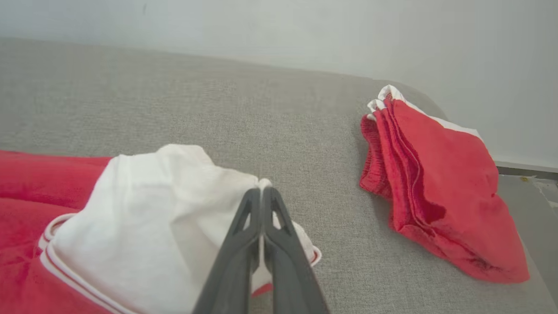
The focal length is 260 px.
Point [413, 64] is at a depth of 54 centimetres.
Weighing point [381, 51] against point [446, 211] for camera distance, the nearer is point [446, 211].
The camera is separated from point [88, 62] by 30 centimetres.
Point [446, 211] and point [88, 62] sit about 38 centimetres from each other.
